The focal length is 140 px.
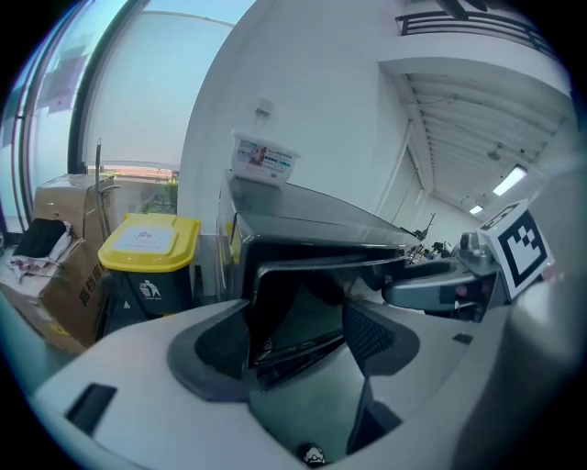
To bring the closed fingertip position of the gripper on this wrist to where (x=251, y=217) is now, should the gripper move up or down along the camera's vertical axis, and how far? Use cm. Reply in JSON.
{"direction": "up", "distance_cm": 6.5}

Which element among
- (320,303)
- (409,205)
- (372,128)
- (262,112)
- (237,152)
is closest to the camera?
(320,303)

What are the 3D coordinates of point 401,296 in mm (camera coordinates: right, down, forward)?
(107, 64, 113)

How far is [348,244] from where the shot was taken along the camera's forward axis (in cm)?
10.4

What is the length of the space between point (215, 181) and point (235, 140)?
55.3cm

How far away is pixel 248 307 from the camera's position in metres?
0.077

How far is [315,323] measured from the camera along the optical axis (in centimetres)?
10.3

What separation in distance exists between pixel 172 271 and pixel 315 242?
50.7cm

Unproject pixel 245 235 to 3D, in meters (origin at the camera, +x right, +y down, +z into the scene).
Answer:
(-0.029, 0.001, 0.078)

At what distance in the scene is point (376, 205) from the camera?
186.2cm

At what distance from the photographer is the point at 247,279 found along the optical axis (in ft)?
0.265

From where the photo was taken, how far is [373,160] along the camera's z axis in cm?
133.1

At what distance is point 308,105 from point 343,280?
1069 millimetres

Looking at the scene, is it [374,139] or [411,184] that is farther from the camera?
[411,184]

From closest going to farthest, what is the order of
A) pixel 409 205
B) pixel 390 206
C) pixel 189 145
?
pixel 189 145, pixel 390 206, pixel 409 205

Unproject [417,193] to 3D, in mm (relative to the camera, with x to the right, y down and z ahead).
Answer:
(3919, -1286, 3491)

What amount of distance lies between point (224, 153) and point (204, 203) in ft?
0.965

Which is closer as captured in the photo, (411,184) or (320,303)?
(320,303)

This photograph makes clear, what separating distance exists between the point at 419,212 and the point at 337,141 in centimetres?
504.1

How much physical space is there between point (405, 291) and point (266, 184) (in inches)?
12.06

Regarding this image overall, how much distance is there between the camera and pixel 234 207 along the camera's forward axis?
0.108m

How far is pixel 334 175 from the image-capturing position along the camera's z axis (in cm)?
112.8

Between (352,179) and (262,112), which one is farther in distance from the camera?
(352,179)

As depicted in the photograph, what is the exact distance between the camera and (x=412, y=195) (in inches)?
125.52

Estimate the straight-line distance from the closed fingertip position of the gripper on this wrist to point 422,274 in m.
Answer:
0.173

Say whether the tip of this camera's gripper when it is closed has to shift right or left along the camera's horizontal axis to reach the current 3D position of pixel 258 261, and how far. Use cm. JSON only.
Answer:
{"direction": "left", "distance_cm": 3.1}

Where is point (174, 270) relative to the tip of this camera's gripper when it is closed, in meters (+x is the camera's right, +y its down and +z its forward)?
(-0.407, 0.069, 0.251)
